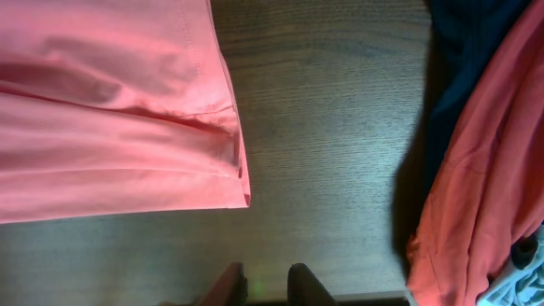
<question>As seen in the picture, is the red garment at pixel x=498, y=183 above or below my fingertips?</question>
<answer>above</answer>
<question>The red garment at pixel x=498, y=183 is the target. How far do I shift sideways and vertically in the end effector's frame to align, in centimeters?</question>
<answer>17.6 to the right; 3.4 down</answer>
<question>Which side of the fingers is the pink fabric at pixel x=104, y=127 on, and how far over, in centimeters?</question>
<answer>13.5 to the left</answer>
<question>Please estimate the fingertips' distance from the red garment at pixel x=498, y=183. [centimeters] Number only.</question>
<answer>22.2</answer>
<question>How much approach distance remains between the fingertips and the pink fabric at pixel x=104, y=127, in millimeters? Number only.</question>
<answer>171</answer>
